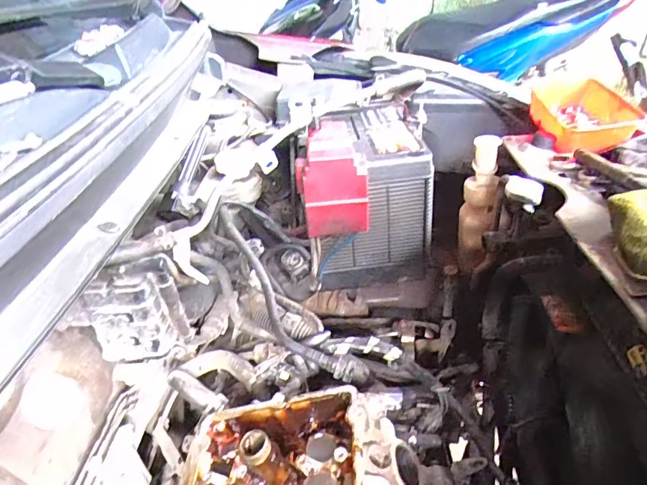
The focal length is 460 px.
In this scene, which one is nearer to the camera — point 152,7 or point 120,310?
point 120,310

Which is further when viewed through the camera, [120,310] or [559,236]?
[559,236]

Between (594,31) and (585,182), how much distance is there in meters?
1.808

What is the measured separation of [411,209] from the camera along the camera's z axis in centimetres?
61.1

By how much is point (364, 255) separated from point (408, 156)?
0.152 m

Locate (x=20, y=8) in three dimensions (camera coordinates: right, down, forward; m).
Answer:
(-0.361, -0.279, 0.545)

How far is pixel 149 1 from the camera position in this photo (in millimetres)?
781

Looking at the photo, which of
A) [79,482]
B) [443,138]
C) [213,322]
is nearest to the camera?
[79,482]

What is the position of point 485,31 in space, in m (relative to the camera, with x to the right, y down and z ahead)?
(0.688, -0.895, 1.941)

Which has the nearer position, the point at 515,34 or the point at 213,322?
the point at 213,322

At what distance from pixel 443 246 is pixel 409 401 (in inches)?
15.63

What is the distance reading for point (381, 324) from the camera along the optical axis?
29.12 inches

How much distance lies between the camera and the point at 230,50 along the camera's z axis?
0.965 metres

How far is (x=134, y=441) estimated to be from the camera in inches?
23.56

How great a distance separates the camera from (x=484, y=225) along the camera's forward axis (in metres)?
0.729

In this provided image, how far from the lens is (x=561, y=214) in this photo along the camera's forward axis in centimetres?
53.6

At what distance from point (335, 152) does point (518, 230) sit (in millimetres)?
277

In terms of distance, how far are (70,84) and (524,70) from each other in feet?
6.759

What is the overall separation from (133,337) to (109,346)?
0.110 feet

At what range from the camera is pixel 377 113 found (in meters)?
0.680

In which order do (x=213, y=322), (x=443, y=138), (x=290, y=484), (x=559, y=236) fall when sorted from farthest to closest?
(x=443, y=138), (x=213, y=322), (x=559, y=236), (x=290, y=484)

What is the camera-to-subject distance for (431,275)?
2.885 feet

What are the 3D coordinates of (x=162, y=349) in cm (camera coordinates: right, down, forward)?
(-18.8, 12.5, 53.6)
